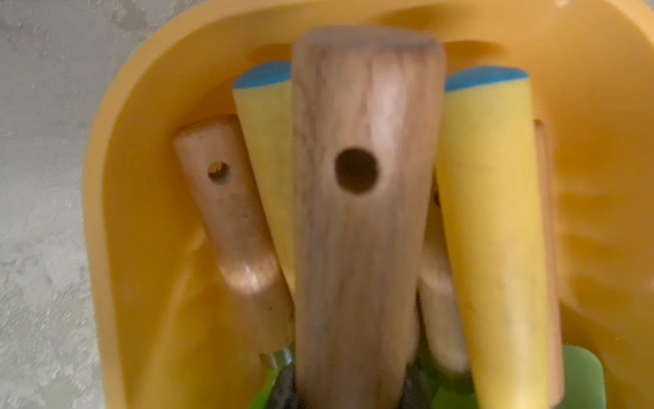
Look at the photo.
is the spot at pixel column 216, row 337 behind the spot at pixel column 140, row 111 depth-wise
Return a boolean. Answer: true
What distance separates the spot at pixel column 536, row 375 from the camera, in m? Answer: 0.101 m
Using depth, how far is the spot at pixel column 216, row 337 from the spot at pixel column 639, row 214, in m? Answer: 0.148 m
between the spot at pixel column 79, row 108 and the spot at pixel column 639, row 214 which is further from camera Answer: the spot at pixel column 79, row 108
